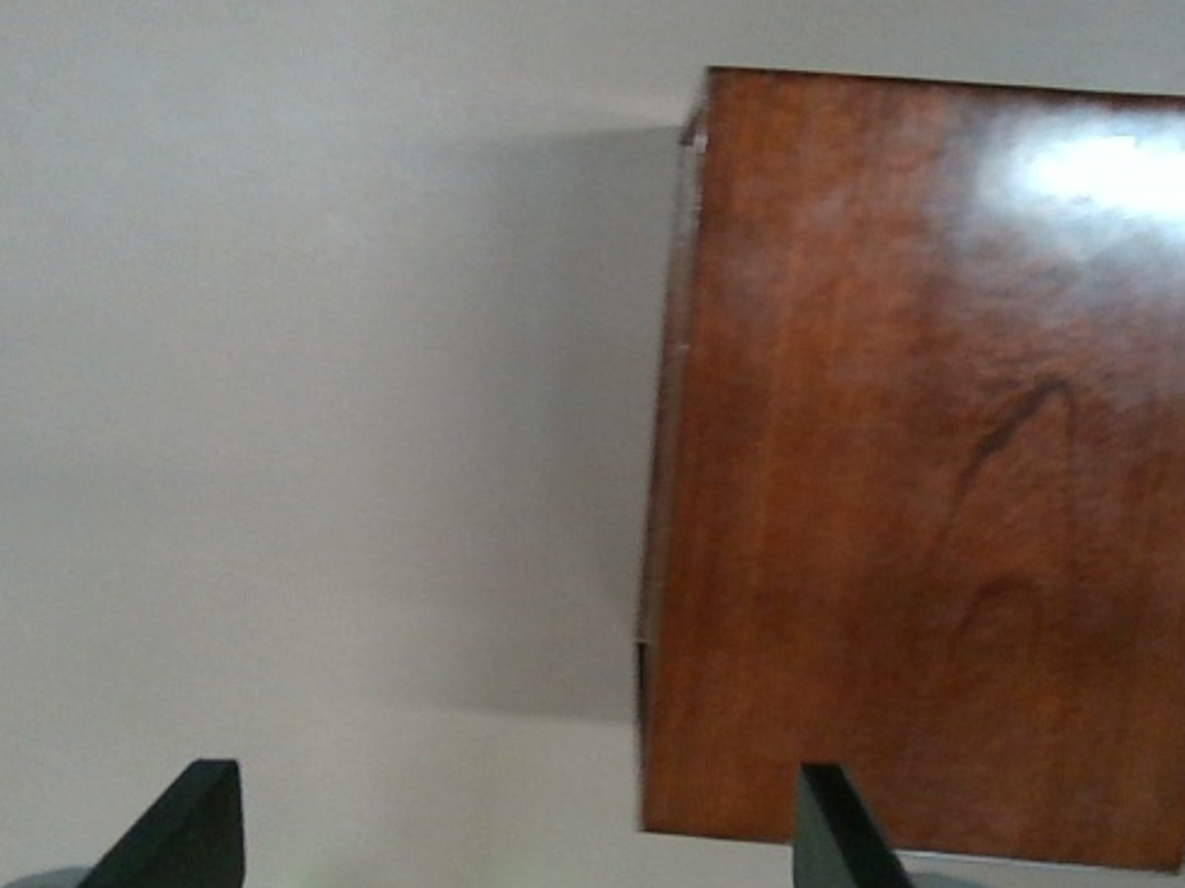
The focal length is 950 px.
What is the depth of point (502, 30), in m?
0.570
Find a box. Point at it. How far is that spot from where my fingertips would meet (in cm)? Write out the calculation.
Where the fingertips would meet: pixel (517, 812), depth ~ 16.4 cm
Box: pixel (959, 470), depth ~ 40.2 cm
Forward = object depth - fingertip depth = 40.2 - 16.4 = 23.8 cm
Right of the fingertips ~ 17.4 cm
Down from the fingertips ~ -5.6 cm
Distance = sqrt(forward**2 + right**2 + down**2) = sqrt(23.8**2 + 17.4**2 + (-5.6)**2) = 30.0 cm
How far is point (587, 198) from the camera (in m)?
0.588
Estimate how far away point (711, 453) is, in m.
0.406
